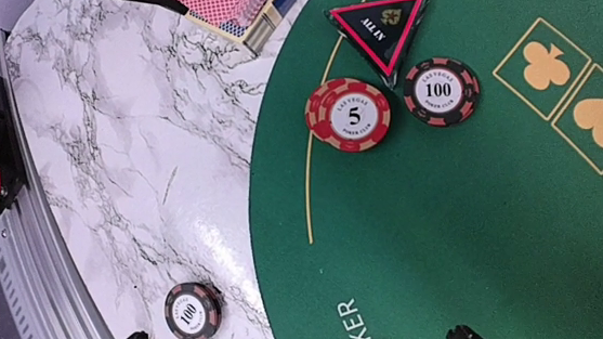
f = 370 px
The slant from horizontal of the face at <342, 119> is 2 deg.
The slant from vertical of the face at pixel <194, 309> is 89 deg.
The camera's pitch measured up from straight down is 22 deg.
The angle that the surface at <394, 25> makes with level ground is 1 deg.
